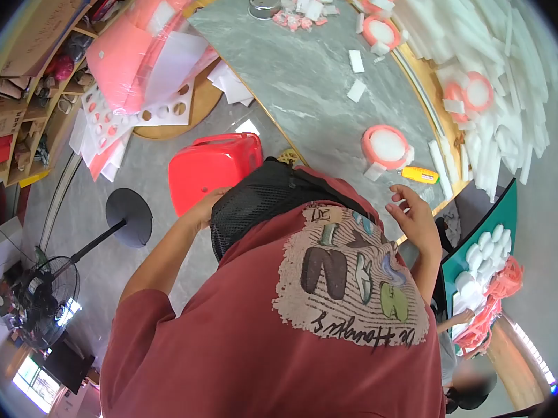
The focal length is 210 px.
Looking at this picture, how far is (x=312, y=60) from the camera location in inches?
15.30

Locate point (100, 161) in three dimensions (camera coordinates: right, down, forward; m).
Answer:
(-1.168, -0.320, 1.009)

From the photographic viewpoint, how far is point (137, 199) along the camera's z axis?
1236mm

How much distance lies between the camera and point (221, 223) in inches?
11.48

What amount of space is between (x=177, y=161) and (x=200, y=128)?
50.0cm

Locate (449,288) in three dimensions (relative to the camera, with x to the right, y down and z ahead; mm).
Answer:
(717, 328, 633)

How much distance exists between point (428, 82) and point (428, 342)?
24.34 inches

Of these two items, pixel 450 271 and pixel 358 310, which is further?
pixel 450 271

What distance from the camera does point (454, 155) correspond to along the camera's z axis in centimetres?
47.4

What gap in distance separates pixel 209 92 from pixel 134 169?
2.269 ft

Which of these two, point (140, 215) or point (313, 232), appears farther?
point (140, 215)

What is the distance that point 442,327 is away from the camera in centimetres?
68.4

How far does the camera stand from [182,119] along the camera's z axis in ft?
3.451

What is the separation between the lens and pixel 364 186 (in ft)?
1.583

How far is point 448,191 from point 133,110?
1.281 m

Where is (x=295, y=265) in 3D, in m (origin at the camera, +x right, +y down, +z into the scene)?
(0.012, 0.042, 0.156)

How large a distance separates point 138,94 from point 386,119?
0.961 m

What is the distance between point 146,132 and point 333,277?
1320mm

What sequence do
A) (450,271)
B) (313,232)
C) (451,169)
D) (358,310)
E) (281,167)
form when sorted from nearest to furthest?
(358,310) → (313,232) → (281,167) → (451,169) → (450,271)

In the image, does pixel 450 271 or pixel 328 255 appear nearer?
pixel 328 255

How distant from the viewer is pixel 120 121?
921 mm

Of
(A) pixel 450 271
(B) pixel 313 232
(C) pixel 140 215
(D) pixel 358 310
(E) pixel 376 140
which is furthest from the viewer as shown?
(C) pixel 140 215

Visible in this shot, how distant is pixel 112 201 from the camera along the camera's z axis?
1.224m
